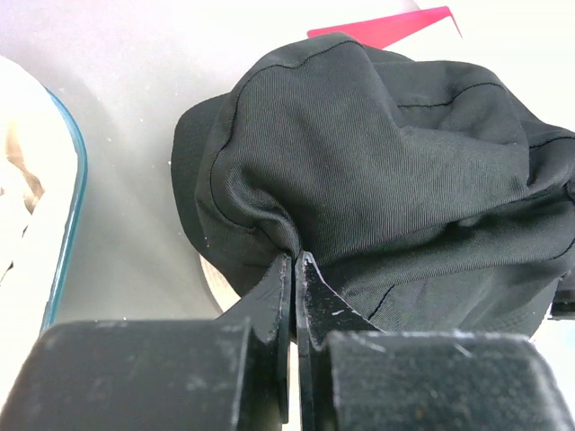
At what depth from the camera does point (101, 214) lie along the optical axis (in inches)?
12.23

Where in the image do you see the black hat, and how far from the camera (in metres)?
(395, 153), 0.143 metres

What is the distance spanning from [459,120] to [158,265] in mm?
270

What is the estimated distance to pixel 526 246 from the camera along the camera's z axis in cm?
15.3

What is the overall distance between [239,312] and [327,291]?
27mm

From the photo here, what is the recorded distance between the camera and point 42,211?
0.665 feet

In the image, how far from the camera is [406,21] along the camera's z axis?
56.0cm

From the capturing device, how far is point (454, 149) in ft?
0.488

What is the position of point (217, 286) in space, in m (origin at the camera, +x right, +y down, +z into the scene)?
(-0.069, 0.065, 0.324)

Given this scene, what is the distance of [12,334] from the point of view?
7.07 inches

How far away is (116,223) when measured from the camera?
1.030 ft

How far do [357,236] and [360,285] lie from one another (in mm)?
22

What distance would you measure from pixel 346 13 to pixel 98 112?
14.88 inches

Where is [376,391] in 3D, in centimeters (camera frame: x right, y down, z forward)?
(0.7, 1.5, 3.0)

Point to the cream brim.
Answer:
(220, 285)

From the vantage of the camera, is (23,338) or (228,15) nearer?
(23,338)

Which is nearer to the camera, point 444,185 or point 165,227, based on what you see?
point 444,185

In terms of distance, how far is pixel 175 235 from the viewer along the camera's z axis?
13.12 inches

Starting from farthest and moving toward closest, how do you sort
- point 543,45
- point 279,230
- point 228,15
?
1. point 543,45
2. point 228,15
3. point 279,230
